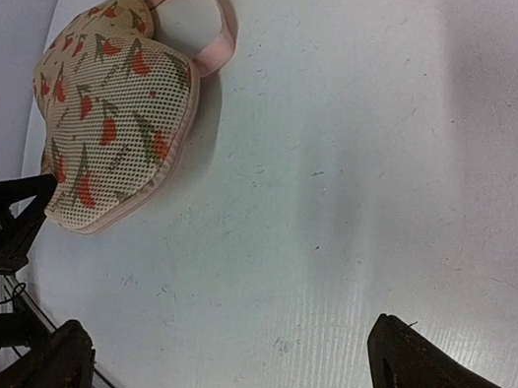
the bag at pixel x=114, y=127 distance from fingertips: 8 inches
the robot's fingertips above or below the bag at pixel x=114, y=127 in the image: below
